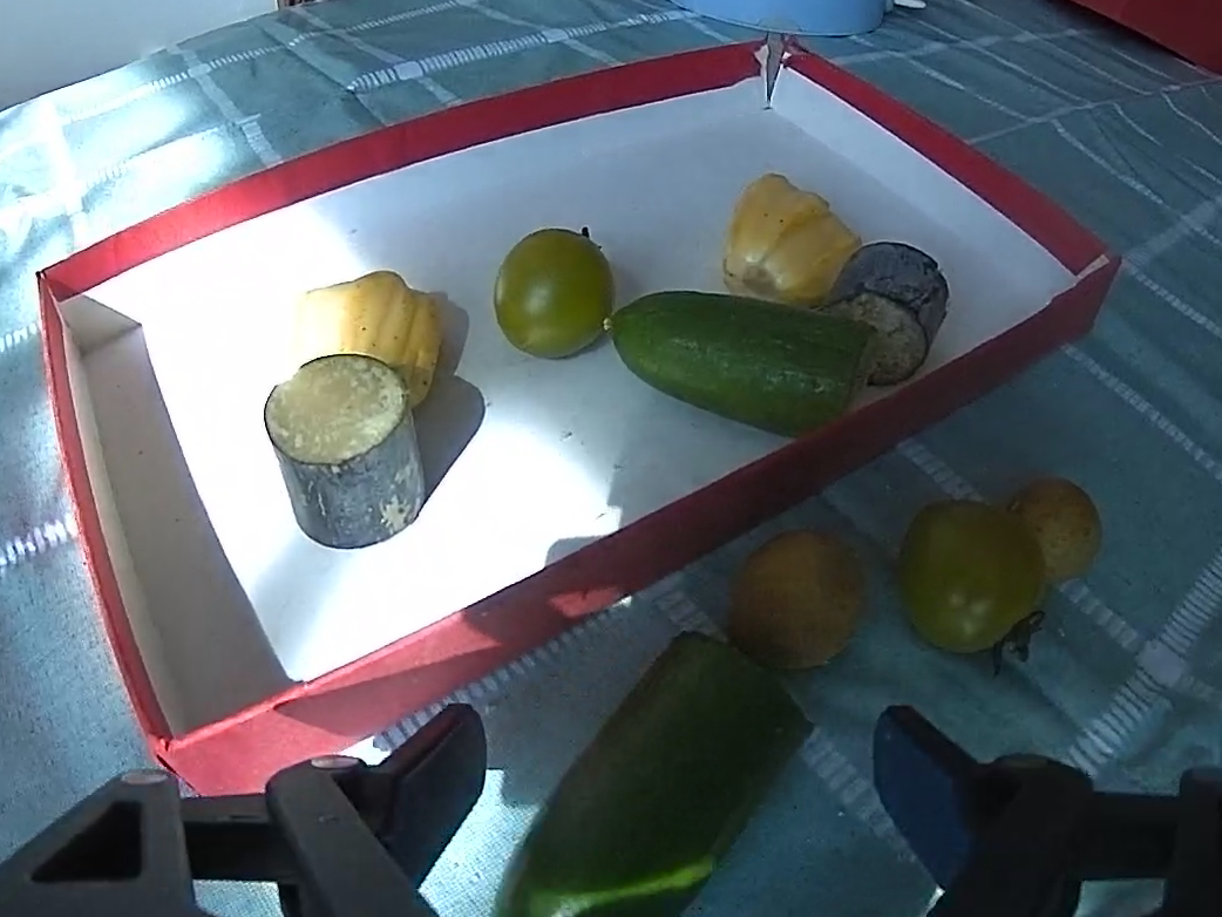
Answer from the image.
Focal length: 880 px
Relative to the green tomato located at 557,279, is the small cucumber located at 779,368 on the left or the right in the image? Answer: right
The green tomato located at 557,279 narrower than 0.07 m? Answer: yes
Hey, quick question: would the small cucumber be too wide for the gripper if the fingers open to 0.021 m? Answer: yes
